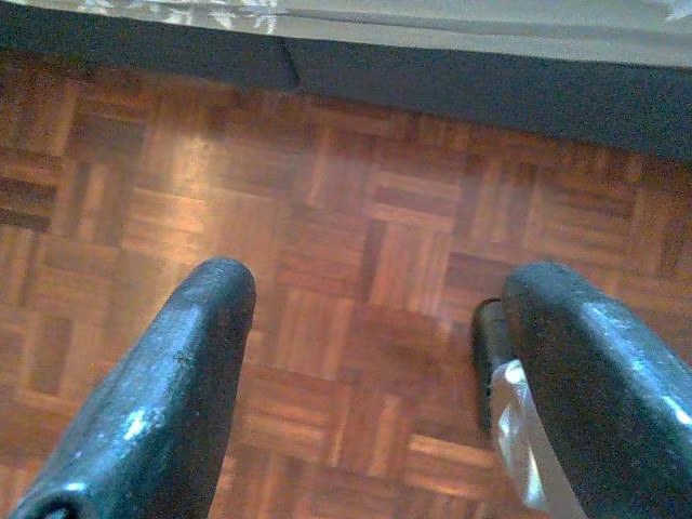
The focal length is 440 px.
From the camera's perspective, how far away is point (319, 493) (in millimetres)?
681

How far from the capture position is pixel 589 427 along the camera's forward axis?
0.233 ft

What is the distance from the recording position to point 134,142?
2.369ft

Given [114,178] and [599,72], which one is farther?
[114,178]

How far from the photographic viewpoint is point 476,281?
0.664m

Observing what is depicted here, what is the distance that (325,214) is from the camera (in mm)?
688

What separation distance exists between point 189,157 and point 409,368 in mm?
490

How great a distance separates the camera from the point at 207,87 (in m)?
0.708

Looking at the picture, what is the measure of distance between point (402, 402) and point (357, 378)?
79 mm

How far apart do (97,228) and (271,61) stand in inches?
16.47

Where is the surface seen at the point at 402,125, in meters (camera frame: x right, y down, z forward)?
(0.083, -0.210, 0.679)

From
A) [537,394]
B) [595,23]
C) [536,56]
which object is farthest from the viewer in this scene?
[536,56]

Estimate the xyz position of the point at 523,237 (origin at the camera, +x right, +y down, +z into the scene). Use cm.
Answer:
(26.4, -3.5, 65.9)

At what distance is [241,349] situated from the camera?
9.6 cm

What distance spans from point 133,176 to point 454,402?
63.6 cm

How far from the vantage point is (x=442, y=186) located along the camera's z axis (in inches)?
26.46

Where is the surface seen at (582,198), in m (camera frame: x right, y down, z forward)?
(0.351, -0.093, 0.652)

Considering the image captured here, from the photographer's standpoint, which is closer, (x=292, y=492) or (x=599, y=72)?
(x=599, y=72)

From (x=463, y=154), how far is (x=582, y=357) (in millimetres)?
640

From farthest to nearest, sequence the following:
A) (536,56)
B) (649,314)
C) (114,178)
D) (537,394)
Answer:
(114,178) > (649,314) > (536,56) > (537,394)

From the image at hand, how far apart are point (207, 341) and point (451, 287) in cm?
62.4

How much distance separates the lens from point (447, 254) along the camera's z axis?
2.197ft

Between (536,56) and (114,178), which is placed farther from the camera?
(114,178)
